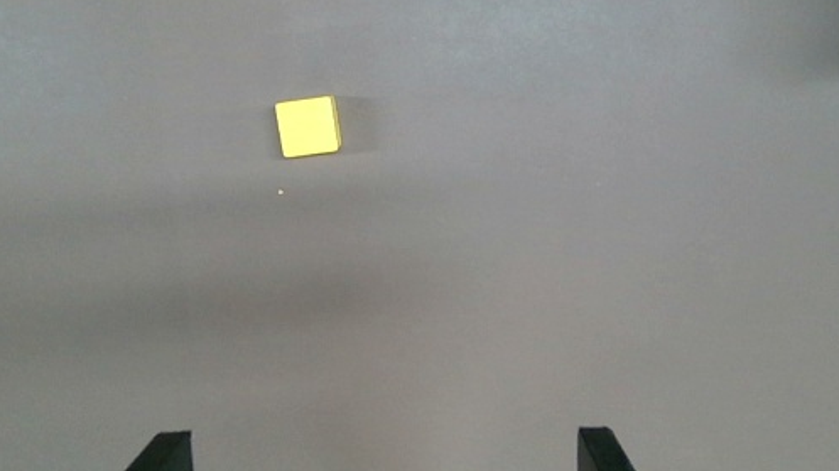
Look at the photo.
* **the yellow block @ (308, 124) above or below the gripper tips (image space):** Above.
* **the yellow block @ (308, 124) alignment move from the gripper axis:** Left by 9.3 cm; up by 8.1 cm.
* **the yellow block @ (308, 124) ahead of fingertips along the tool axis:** 43.0 cm.
